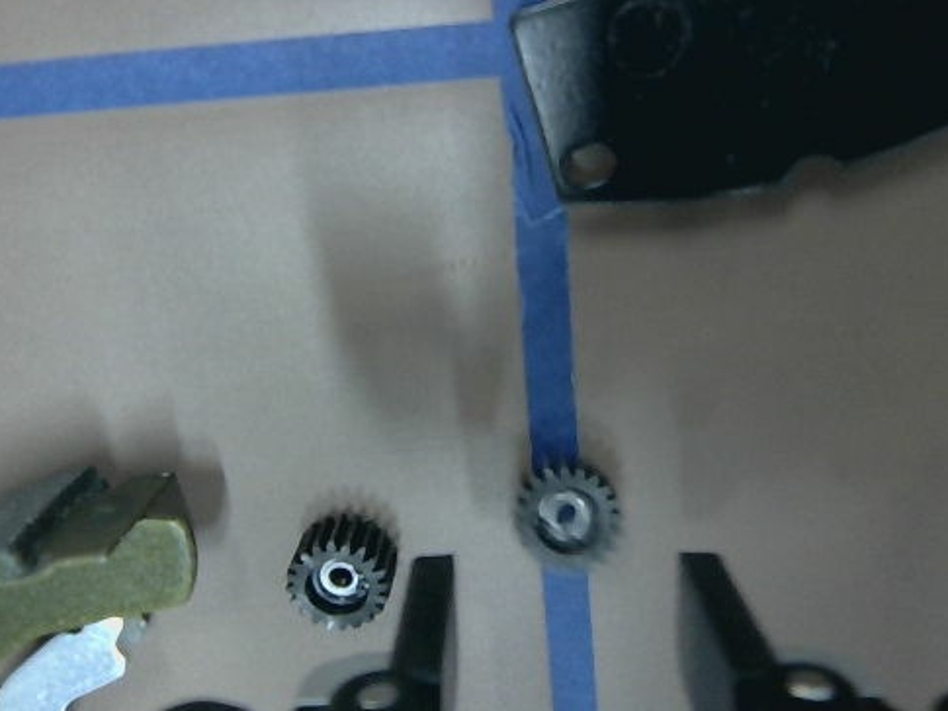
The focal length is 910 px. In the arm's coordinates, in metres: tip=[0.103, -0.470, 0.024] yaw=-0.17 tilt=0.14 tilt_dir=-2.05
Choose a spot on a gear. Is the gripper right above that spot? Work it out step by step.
Gear: pixel (341, 573)
Where the gripper would land: (562, 521)
Offset right in the picture ≈ -0.047 m
Offset up in the picture ≈ -0.010 m
Picture right, in the arm's axes = (cos(yaw), sin(yaw)) = (cos(-0.17), sin(-0.17)) = (0.986, -0.169)
Picture up, in the arm's axes = (-sin(yaw), cos(yaw)) = (0.169, 0.986)
Move = offset right × picture right + offset up × picture up = -0.047 × (0.986, -0.169) + (-0.010) × (0.169, 0.986) = (-0.048, -0.002) m
Target = tip + move = (0.103, -0.470) + (-0.048, -0.002) = (0.055, -0.472) m
Length of the move = √((-0.048)² + (-0.002)²) = 0.048 m
Lined up (within 0.02 m)? 0.048 ≥ 0.02, so no
